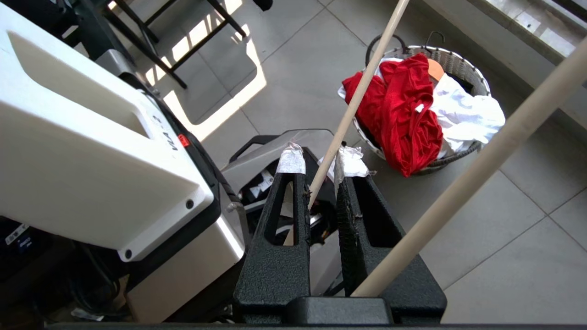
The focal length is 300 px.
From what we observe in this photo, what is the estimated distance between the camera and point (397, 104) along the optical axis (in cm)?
80.8

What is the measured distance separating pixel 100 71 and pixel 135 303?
260 millimetres

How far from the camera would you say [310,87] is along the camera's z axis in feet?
4.41

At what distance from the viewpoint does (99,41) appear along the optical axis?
1.520 feet

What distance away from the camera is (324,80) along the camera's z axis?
132.6 centimetres

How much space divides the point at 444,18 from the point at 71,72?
126.0 cm

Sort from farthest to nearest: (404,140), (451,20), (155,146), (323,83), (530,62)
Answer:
1. (323,83)
2. (451,20)
3. (530,62)
4. (404,140)
5. (155,146)

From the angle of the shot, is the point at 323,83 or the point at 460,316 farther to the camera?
the point at 323,83

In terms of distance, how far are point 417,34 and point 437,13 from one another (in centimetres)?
10.2

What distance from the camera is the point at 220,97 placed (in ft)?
4.87

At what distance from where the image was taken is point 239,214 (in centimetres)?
39.6

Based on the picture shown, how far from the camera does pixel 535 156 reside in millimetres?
1027

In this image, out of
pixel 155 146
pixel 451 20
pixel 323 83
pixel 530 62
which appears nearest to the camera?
pixel 155 146

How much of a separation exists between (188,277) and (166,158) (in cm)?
13.3

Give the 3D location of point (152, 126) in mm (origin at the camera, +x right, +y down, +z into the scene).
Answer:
(-173, -48, 358)

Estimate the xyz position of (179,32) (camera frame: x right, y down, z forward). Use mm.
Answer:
(-649, -743, 1647)

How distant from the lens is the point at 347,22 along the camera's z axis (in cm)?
134.3

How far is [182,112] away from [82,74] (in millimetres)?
1325

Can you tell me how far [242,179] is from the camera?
1071mm

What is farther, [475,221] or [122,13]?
[122,13]

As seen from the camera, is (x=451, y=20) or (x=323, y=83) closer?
(x=451, y=20)

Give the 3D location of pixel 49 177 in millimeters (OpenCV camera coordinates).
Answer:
(-189, 8, 226)

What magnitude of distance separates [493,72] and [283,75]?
850mm
